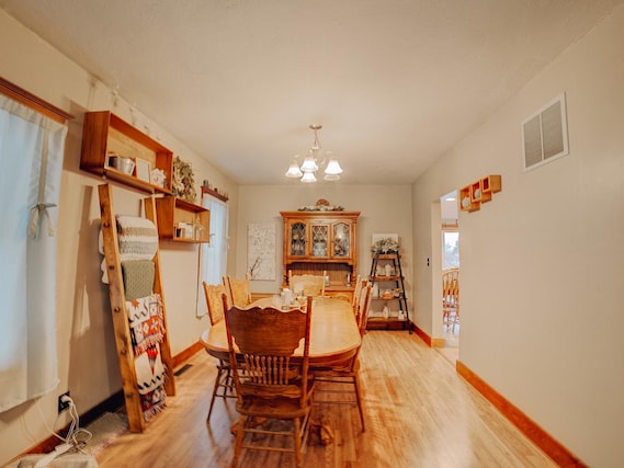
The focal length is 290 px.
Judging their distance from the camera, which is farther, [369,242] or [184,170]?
[369,242]

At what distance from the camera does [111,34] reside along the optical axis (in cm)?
168

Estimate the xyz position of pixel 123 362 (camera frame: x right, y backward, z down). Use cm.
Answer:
(-131, -205, 89)

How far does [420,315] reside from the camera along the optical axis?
449 cm

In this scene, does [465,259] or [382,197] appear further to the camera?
[382,197]

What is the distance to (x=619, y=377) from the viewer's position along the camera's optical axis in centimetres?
140

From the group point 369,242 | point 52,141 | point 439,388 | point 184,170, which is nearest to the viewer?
point 52,141

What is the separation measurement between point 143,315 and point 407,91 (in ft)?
8.58

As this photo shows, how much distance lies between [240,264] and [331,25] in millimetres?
4255

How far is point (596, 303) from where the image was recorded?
1.53 meters

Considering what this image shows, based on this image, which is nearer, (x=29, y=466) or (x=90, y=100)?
(x=29, y=466)

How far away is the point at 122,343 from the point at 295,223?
10.6 feet

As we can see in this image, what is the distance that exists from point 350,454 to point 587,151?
2205mm

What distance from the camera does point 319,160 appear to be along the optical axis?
3737mm

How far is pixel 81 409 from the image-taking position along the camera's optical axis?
200 centimetres

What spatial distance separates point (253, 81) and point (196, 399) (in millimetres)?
2581

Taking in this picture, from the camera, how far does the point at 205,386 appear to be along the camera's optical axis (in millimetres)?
2738

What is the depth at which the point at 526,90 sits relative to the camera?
2.10 m

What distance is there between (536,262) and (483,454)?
1267 millimetres

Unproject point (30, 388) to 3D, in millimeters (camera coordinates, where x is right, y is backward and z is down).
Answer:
(-1516, -1590, 832)

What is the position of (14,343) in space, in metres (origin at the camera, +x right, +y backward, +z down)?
(-1.52, -1.52, 0.56)

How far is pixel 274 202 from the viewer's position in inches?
209

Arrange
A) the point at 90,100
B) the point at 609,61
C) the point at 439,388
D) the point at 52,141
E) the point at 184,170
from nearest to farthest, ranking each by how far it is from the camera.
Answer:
the point at 609,61, the point at 52,141, the point at 90,100, the point at 439,388, the point at 184,170
